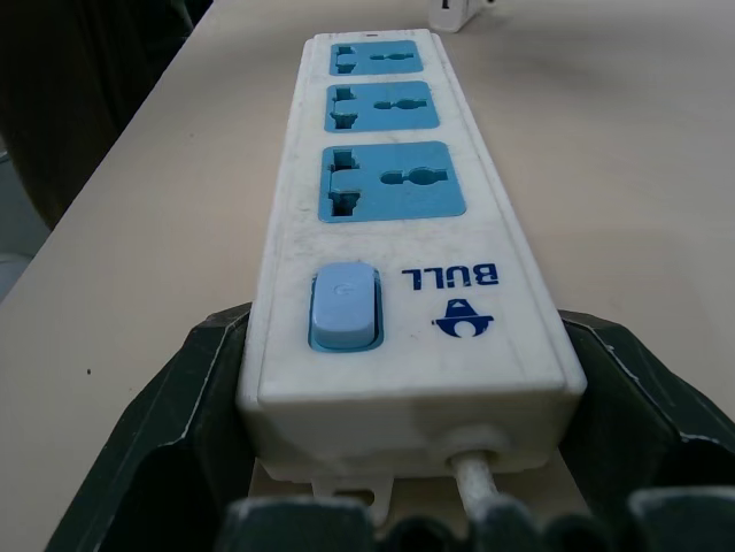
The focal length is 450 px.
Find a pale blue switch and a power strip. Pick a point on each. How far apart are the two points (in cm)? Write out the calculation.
Pale blue switch: at (342, 304), depth: about 7.4 cm
Power strip: at (409, 351), depth: about 7.1 cm
Offset in the image plane: about 1.3 cm
Depth offset = 7.4 - 7.1 = 0.3 cm
Distance = sqrt(offset in the image plane^2 + depth offset^2) = sqrt(1.3^2 + 0.3^2) = 1.3 cm
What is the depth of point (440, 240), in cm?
8.9
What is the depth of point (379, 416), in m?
0.069
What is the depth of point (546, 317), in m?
0.074
